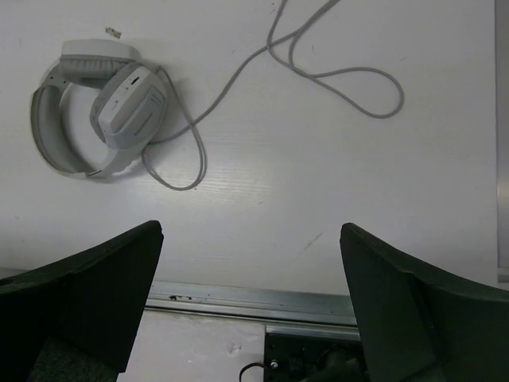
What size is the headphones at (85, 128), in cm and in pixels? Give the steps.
Real span ≈ 21.0 cm
Endpoints: (59, 172), (133, 48)
Apparent span = √((133 - 59)² + (172 - 48)²) = 144 px
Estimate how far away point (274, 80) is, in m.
0.448
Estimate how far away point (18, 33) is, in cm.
52.8
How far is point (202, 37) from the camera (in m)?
0.471
